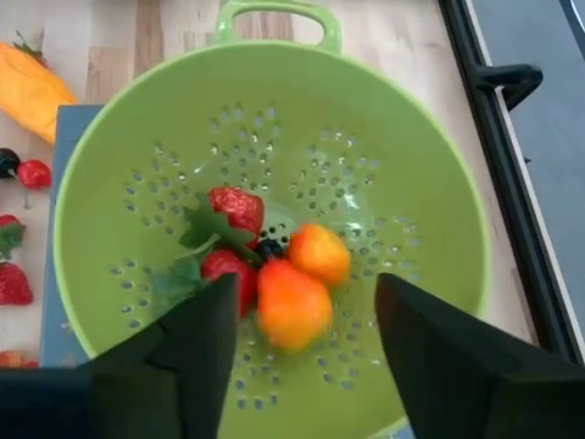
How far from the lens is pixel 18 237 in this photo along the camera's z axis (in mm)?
302

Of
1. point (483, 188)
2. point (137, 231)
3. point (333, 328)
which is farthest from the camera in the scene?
point (483, 188)

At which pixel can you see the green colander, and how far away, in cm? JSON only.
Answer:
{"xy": [416, 159], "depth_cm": 17.9}

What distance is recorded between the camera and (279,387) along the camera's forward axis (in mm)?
148

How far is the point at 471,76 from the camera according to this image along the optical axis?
439 millimetres

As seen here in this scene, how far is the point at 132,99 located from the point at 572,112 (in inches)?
82.32

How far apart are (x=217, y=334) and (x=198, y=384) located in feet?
0.042

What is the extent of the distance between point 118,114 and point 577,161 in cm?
196.4

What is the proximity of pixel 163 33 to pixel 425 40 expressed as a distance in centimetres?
29.5

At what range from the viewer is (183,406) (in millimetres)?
62

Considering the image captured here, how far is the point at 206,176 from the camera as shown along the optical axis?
0.182 metres

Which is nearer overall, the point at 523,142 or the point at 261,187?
the point at 261,187

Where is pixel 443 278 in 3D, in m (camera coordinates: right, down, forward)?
(0.062, 0.025, 0.166)

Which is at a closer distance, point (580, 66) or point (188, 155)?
point (188, 155)

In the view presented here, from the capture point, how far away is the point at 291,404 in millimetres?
139

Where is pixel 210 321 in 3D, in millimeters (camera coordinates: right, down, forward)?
(-16, 20, 76)

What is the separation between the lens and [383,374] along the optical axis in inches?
5.97

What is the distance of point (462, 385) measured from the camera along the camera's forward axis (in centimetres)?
6.7
